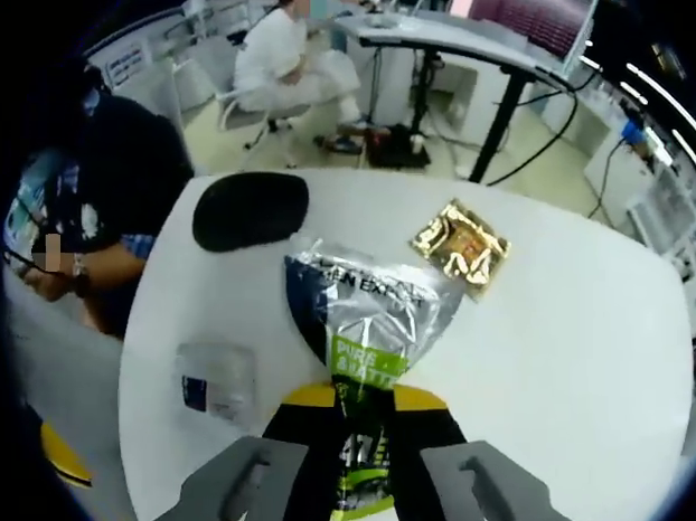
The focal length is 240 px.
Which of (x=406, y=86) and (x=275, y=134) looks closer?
(x=406, y=86)

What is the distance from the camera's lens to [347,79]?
35.94 inches

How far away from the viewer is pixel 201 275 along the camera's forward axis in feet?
0.506

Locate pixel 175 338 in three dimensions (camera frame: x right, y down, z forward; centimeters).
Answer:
(-12.6, 5.3, 13.1)

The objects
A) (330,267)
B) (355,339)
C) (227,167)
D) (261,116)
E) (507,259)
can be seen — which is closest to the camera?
(355,339)

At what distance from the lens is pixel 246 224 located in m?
0.158

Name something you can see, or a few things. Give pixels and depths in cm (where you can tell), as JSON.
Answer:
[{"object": "gold sachet", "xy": [463, 245], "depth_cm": 15.7}, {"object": "small clear packet", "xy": [216, 382]}]

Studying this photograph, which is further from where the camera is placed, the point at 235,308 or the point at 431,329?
the point at 235,308

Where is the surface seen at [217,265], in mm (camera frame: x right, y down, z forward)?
(-97, 2, 158)

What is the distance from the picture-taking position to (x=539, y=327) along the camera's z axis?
126 mm

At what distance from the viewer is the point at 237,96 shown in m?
0.853

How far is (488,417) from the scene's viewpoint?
0.101 meters

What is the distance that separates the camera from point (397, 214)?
0.175 meters

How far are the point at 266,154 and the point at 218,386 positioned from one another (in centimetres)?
149.8

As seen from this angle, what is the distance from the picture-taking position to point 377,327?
0.345 feet

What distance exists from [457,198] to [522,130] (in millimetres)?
2613

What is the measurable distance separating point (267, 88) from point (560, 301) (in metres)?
1.248

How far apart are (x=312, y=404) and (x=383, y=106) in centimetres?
154.0
